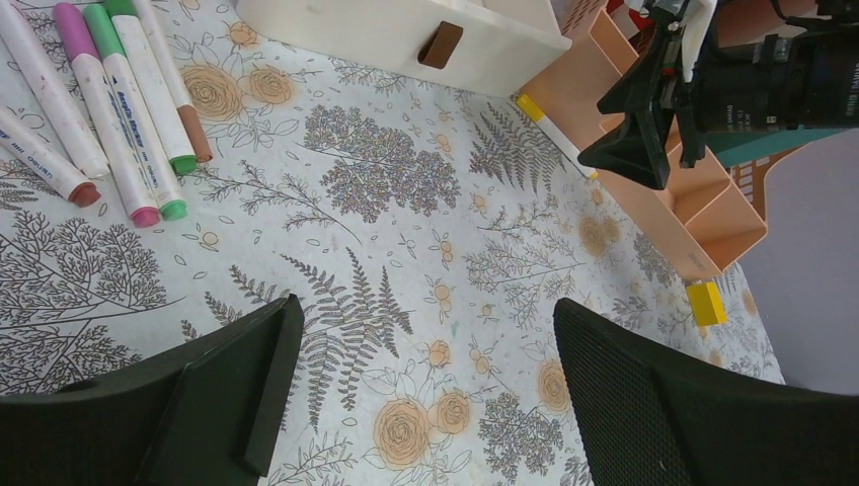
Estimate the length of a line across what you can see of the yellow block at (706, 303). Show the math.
True span ≈ 4.9 cm
Opposite edges: (700, 283), (712, 324)
Span in the image = sqrt((712 - 700)^2 + (324 - 283)^2) = 43 px
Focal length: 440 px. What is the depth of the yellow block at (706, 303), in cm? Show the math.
Depth = focal length * true span / span in the image = 440 * 4.9 / 43 = 50.1 cm
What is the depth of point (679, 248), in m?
0.50
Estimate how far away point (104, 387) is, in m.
0.07
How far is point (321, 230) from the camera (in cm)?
27.7
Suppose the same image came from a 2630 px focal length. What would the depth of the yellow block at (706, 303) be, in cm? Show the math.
Depth = focal length * true span / span in the image = 2630 * 4.9 / 43 = 299.7 cm
